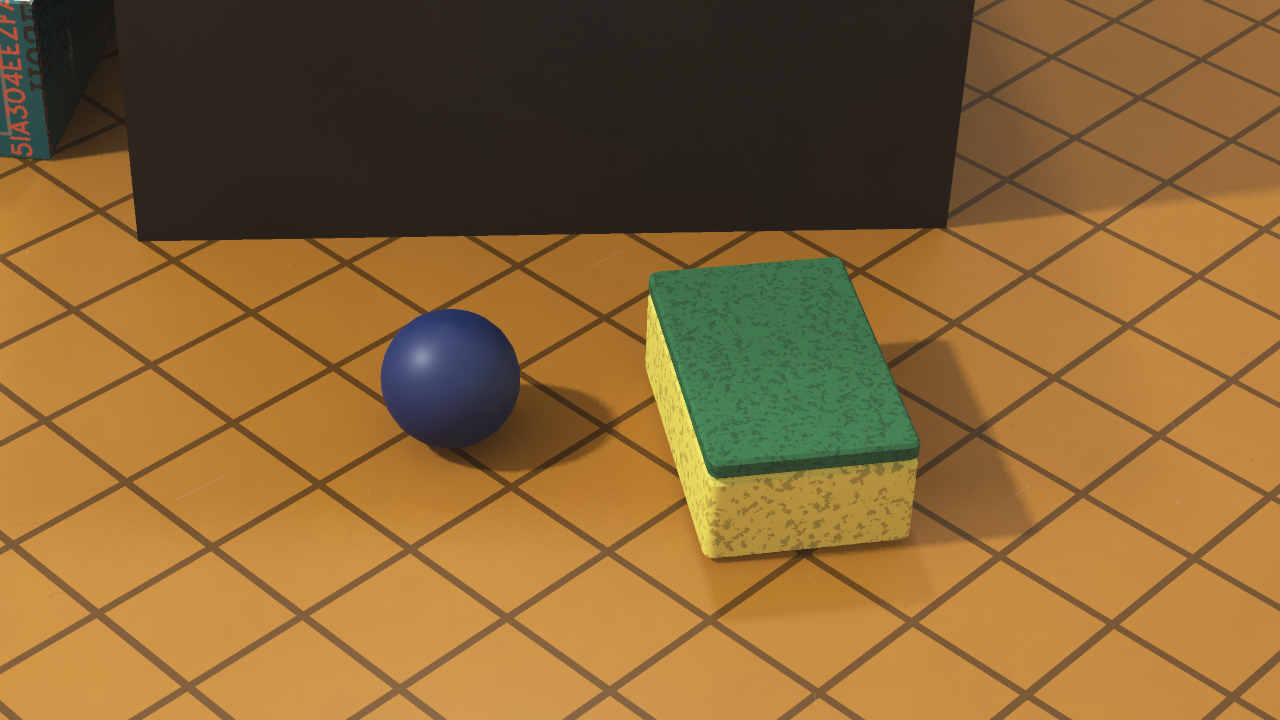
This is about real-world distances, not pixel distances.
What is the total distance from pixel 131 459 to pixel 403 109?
143 millimetres

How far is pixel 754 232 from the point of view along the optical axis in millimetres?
840

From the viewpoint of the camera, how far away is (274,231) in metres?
0.83

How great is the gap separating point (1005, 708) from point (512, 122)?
0.829ft

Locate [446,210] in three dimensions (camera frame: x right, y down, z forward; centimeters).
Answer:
(-6.2, -4.8, 82.6)

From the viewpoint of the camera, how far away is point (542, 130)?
811 mm

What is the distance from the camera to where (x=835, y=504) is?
70.6 cm

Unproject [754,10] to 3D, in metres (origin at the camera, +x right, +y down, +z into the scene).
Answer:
(0.035, -0.106, 0.791)

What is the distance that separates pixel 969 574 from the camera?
71.1 centimetres

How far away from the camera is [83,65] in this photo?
0.89m

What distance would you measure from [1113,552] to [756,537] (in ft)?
0.33

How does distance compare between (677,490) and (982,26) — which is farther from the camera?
(982,26)

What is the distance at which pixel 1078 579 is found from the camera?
0.71 meters

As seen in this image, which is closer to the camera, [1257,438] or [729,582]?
[729,582]

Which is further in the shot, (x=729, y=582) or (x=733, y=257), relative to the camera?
(x=733, y=257)

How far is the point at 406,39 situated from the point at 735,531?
0.19 meters

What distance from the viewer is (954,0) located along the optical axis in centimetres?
79.4
